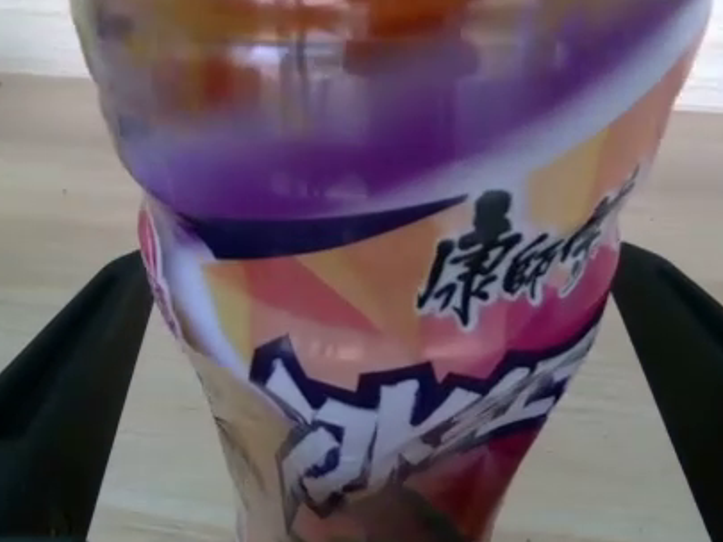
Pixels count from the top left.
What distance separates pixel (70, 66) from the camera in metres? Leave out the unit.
0.488

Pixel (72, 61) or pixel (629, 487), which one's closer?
pixel (629, 487)

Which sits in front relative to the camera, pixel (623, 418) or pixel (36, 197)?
pixel (623, 418)

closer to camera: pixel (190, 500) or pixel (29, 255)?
pixel (190, 500)

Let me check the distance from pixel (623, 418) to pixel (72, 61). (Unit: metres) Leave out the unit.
0.496

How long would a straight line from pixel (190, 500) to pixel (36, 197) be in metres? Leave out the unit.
0.224

